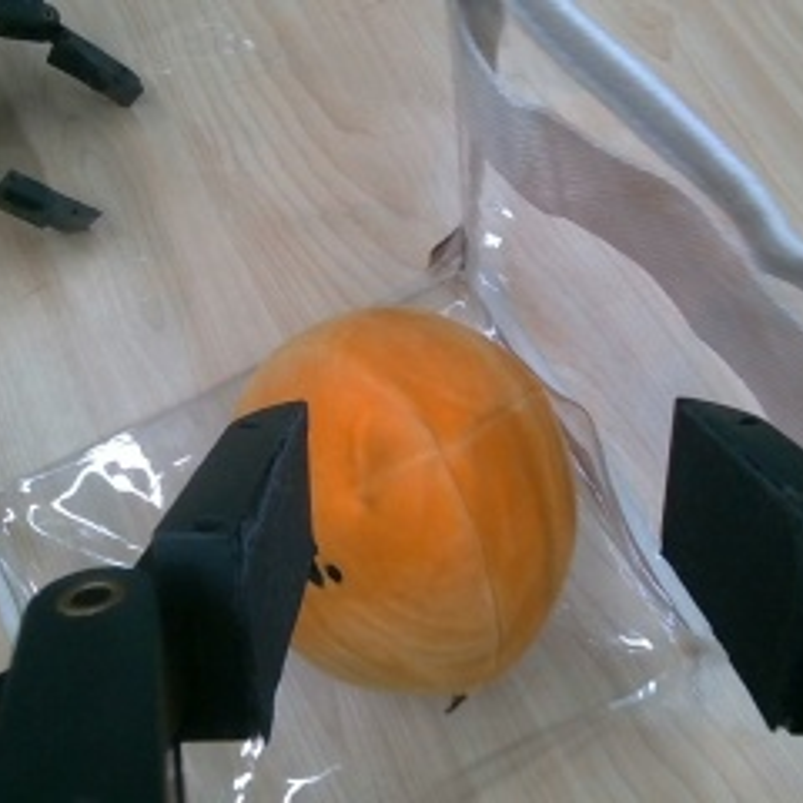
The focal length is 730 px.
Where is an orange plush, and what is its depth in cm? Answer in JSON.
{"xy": [439, 470], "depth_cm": 18.7}
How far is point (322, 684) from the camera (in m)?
0.290
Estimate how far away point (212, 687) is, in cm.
7.1
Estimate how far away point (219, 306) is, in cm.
33.3
